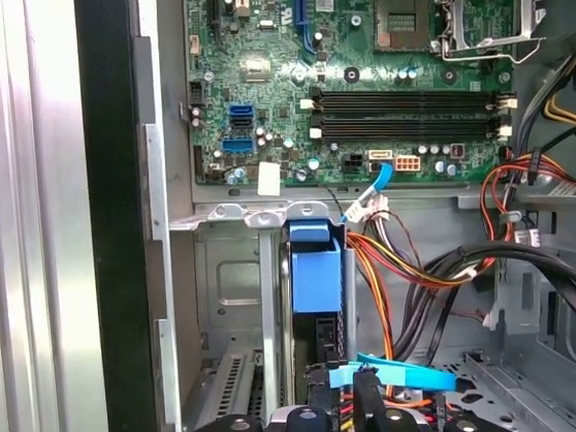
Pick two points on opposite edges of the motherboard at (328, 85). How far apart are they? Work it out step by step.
Physical size ≈ 25.0 cm
Edges: (189, 85), (510, 85)
Size in the image = 510 − 189 = 321 px
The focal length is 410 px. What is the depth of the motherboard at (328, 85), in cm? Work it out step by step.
Distance from the camera = focal length × physical size / size in the image = 410 × 25.0 / 321 = 31.9 cm
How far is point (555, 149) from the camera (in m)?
0.34
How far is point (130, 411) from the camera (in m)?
0.16
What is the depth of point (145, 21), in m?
0.15
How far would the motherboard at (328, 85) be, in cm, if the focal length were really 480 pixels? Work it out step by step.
Distance from the camera = focal length × physical size / size in the image = 480 × 25.0 / 321 = 37.4 cm
